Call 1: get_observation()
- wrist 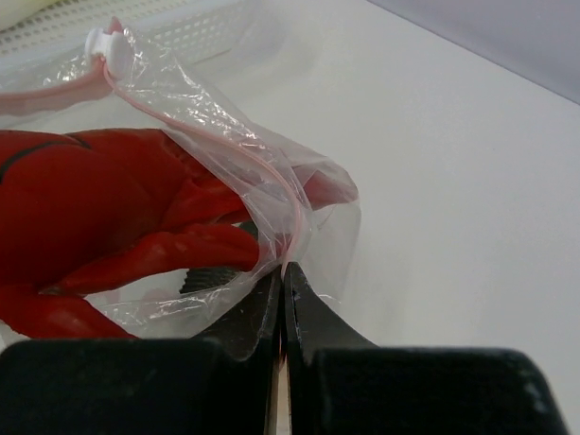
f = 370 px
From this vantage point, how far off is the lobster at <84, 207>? 0.128 m
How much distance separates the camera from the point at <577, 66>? 0.534 m
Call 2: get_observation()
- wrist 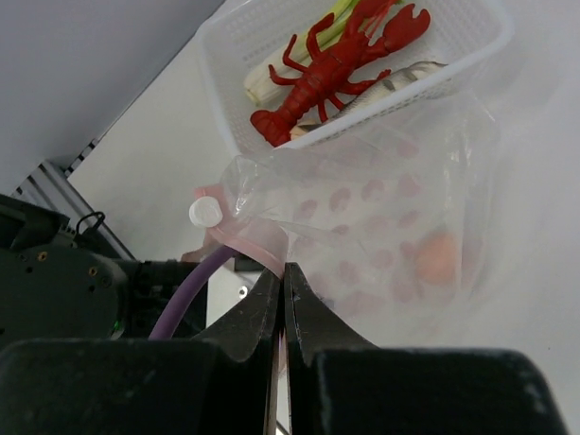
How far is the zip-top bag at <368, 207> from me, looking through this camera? 0.468 m
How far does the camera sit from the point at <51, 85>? 0.639 m
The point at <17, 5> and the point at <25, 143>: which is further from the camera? the point at <25, 143>
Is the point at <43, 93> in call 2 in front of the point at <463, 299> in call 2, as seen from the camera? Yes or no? no
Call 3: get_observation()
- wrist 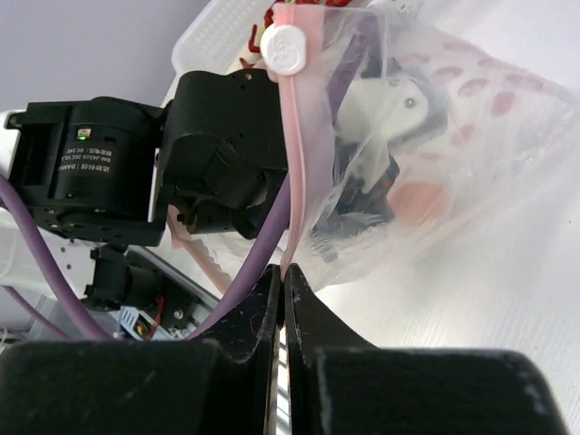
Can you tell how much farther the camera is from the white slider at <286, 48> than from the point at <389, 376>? 0.091 m
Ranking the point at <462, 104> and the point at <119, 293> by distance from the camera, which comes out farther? the point at <119, 293>
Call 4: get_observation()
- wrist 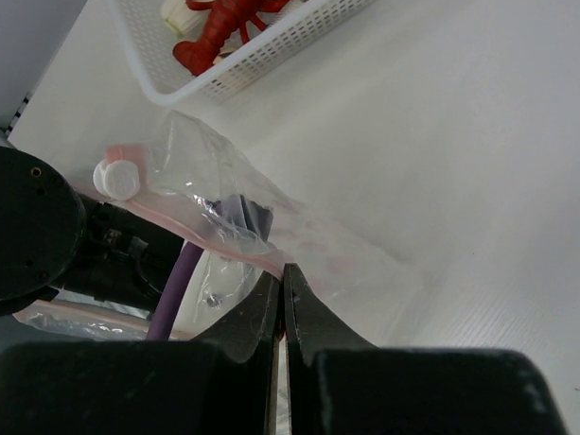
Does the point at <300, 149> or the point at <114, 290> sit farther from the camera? the point at <300, 149>
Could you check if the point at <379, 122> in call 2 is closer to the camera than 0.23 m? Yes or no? no
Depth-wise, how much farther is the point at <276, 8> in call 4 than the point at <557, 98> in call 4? 0.079 m
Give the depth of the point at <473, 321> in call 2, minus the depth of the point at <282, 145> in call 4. -0.076 m
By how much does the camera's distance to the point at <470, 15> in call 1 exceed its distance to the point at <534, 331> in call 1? 0.167 m
